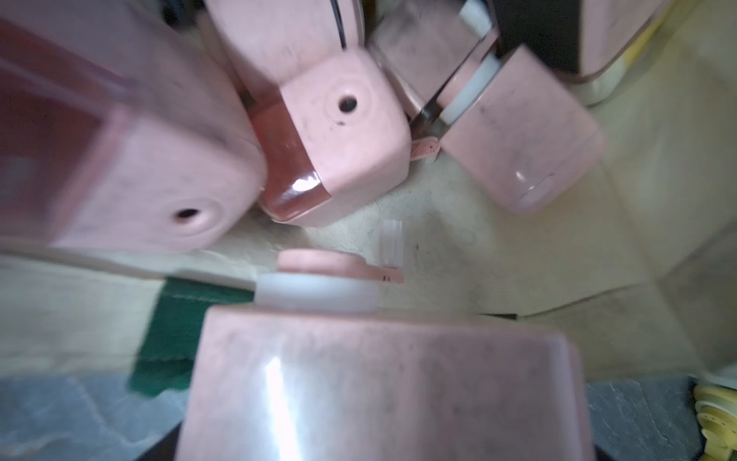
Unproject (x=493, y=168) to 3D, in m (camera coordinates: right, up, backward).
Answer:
(0.062, 0.027, -0.130)

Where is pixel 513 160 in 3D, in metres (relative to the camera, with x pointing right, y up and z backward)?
(0.070, 0.029, -0.126)

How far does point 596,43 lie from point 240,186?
0.154 metres

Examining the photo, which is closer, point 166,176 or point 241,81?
point 166,176

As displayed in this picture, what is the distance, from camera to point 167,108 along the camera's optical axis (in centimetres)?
7.3

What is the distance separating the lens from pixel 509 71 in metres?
0.120

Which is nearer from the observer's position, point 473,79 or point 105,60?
point 105,60

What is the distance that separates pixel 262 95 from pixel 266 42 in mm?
21

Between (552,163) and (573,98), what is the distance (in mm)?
27

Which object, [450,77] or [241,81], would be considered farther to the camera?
[450,77]

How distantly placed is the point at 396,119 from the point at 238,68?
2.84 inches

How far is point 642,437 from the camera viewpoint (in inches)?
8.25

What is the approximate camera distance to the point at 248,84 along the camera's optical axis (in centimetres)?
11.7

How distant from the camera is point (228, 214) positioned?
97 mm

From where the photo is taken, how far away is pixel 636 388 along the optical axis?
0.697 ft

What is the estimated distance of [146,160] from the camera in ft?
0.229

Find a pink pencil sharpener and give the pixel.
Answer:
(382, 379)

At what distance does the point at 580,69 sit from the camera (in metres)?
0.121
